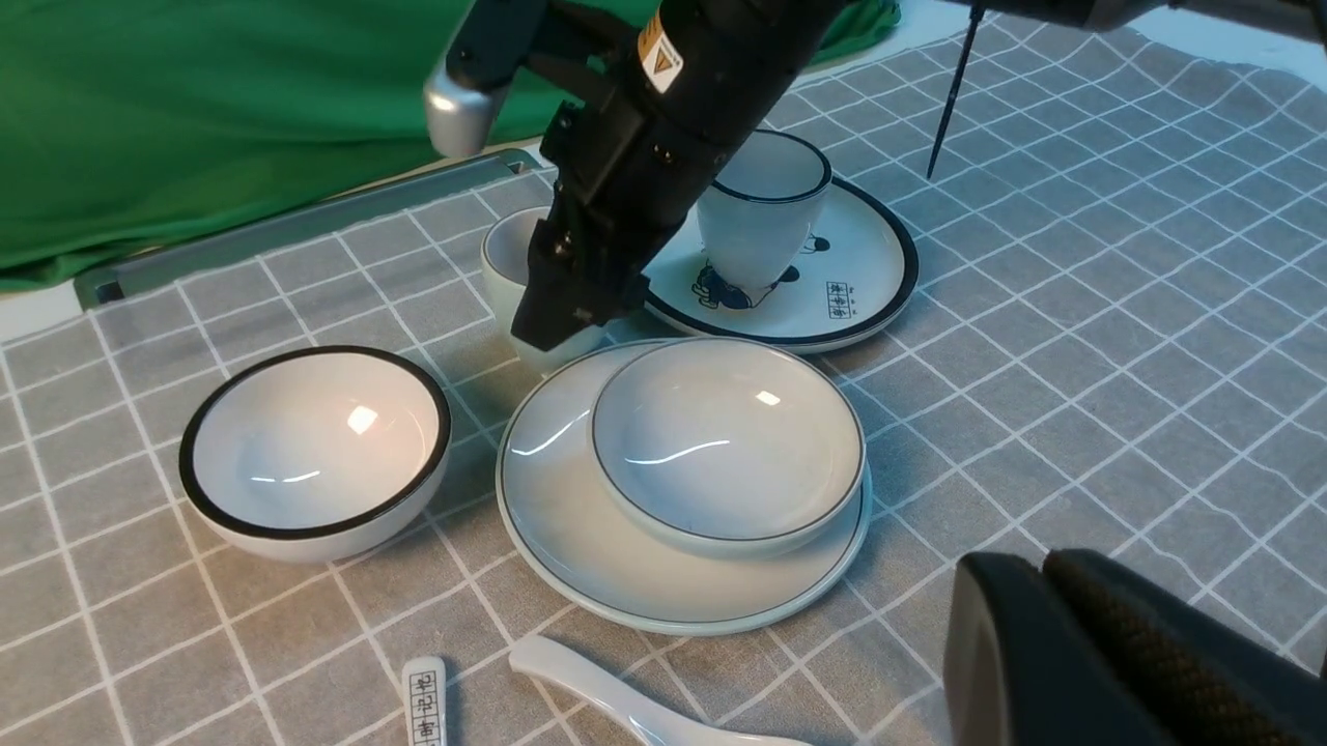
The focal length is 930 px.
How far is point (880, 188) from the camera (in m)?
0.68
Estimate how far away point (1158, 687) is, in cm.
8.8
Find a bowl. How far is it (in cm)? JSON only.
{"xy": [319, 433], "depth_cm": 44.8}
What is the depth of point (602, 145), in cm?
36.4
